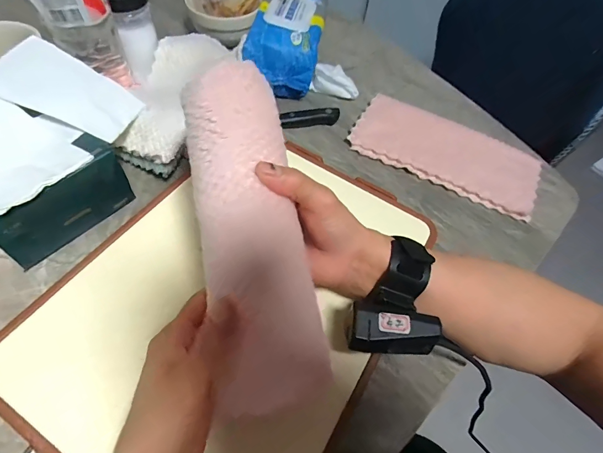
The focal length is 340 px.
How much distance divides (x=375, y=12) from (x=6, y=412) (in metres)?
1.35

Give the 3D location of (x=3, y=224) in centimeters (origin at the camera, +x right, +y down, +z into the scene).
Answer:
(-23.4, -0.2, 26.8)

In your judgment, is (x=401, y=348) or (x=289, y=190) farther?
(x=401, y=348)

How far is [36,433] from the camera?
0.780 feet

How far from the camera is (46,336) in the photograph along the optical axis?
275mm

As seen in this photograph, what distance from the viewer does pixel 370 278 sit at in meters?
0.28

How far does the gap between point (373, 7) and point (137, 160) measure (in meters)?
1.13

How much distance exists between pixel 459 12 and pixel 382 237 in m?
0.68

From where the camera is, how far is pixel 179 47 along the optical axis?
454mm

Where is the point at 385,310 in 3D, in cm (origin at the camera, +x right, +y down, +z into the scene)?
(6.4, 6.5, 26.3)

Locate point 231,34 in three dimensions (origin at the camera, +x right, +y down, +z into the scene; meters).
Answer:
(-0.105, -0.289, 0.514)

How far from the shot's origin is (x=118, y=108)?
14.14 inches

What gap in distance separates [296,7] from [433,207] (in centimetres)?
32.8

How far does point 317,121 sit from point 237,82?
225 millimetres

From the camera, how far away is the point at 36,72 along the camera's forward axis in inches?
12.81

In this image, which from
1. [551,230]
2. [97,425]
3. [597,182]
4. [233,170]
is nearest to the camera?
[233,170]

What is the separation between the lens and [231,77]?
0.795 ft

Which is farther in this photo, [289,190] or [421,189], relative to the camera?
[421,189]

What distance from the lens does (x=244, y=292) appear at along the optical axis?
0.683 ft

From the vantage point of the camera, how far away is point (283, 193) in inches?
9.07

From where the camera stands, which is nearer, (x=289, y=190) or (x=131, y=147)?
(x=289, y=190)

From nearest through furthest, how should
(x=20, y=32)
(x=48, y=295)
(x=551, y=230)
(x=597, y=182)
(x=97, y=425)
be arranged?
(x=97, y=425)
(x=48, y=295)
(x=20, y=32)
(x=551, y=230)
(x=597, y=182)

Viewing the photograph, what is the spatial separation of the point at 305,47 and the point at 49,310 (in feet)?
1.28
